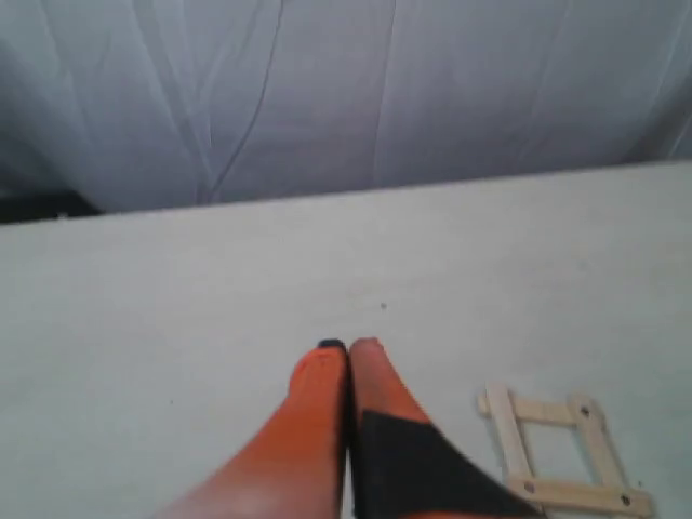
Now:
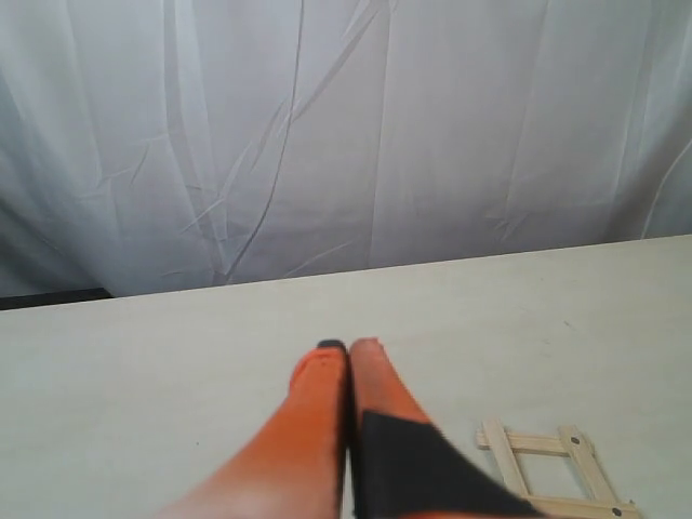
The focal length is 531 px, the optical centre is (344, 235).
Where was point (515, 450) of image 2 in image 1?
[519, 419]
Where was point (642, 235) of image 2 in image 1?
[670, 154]
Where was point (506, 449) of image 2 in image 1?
[509, 417]
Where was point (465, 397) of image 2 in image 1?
[468, 353]
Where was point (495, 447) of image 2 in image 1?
[498, 415]
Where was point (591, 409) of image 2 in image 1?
[605, 371]
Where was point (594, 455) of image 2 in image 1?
[604, 427]
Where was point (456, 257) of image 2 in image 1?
[467, 174]
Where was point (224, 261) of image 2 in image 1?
[209, 172]
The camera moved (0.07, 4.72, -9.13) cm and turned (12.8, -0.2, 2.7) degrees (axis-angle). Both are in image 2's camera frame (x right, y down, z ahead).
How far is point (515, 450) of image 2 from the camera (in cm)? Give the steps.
Match in image 1: (519, 419)
Lens distortion: small
Corrected for the turn = (519, 419) rotated by (-12.8, 0.2, -2.7) degrees = (553, 556)
Shift in y = 556 - 450 = 106 px
Pixels from centre = 556 - 235 = 321 px
Depth = (focal length * move down - pixels from centre * move ahead) / shift = (531 * 4.72 - 321 * (-9.13)) / 106 = (2506.32 - (-2930.73)) / 106 = 5437.05 / 106 = 51.3 cm
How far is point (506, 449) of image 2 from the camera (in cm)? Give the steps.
Match in image 1: (509, 417)
Lens distortion: small
Corrected for the turn = (509, 417) rotated by (-12.8, 0.2, -2.7) degrees = (542, 554)
Shift in y = 554 - 449 = 105 px
Pixels from centre = 554 - 235 = 319 px
Depth = (focal length * move down - pixels from centre * move ahead) / shift = (531 * 4.72 - 319 * (-9.13)) / 105 = (2506.32 - (-2912.47)) / 105 = 5418.79 / 105 = 51.6 cm
